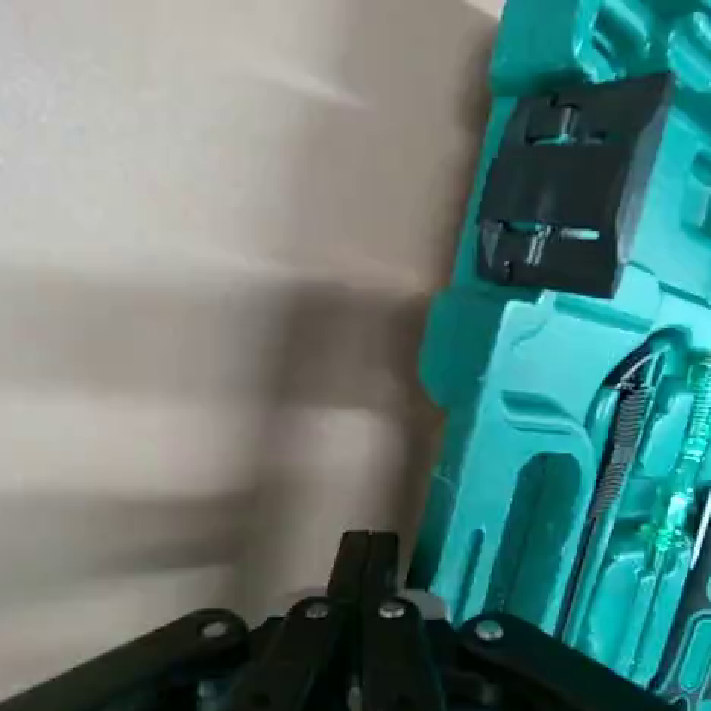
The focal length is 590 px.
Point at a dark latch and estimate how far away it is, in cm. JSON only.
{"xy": [576, 183], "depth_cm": 12.7}
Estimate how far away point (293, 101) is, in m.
0.156
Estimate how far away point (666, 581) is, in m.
0.227
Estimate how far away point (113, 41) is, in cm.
13.4
